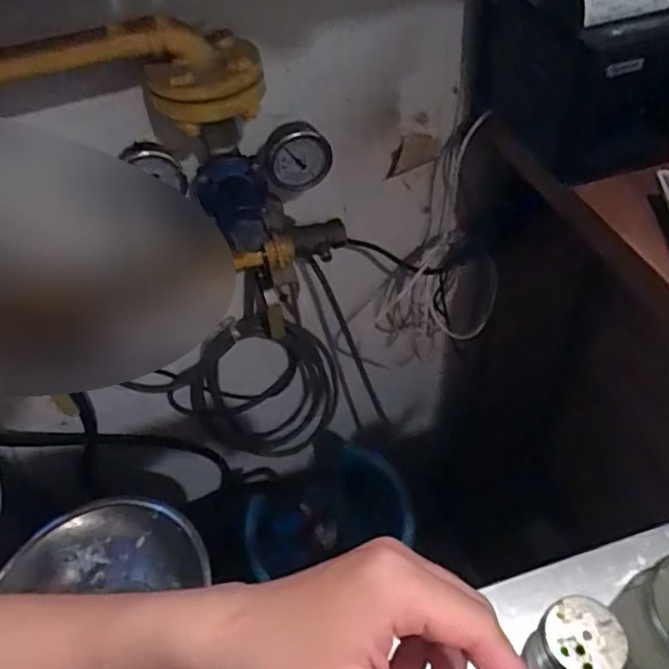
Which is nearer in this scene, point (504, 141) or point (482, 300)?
point (504, 141)

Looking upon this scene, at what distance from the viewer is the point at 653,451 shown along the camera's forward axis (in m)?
0.958

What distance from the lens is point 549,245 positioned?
0.762m

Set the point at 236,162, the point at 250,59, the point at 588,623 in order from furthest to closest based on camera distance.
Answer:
the point at 236,162
the point at 250,59
the point at 588,623

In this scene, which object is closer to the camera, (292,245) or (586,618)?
(586,618)

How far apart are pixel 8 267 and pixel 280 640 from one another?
1.792 feet

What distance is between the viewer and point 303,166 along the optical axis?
577mm

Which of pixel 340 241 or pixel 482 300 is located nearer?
pixel 340 241

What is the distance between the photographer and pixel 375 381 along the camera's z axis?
3.281 feet

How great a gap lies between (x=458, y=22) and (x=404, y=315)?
1.271 ft

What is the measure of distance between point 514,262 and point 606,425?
370 mm

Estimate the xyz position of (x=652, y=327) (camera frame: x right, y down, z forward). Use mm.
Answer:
(455, -10, 850)

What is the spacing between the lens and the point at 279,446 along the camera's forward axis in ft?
3.156

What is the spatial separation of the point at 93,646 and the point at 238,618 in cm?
8.0

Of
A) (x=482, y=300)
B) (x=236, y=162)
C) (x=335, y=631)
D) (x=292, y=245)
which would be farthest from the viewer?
(x=482, y=300)

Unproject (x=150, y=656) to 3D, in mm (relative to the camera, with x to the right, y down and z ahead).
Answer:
(-80, 140, 256)

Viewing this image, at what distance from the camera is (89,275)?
25.33 inches

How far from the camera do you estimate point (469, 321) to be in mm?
873

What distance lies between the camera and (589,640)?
1.194ft

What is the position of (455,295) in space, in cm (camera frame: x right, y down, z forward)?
(17.0, -5.5, 83.1)

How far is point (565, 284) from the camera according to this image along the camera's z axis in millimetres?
823

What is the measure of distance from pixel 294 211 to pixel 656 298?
1.686 ft

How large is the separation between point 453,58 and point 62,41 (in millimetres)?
452
